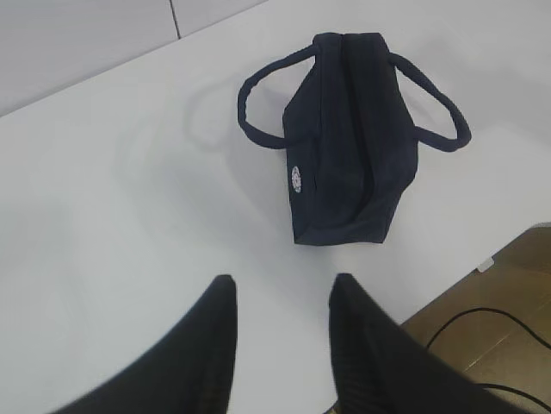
With respect to the gripper tips, the lateral displacement of the bag located at x=353, y=137 is seven centimetres right.
Along the camera's viewing axis, the white round logo located at x=295, y=172 is fifty-four centimetres out.
To bring the tool in line with the white round logo located at x=295, y=172, nudge it right.
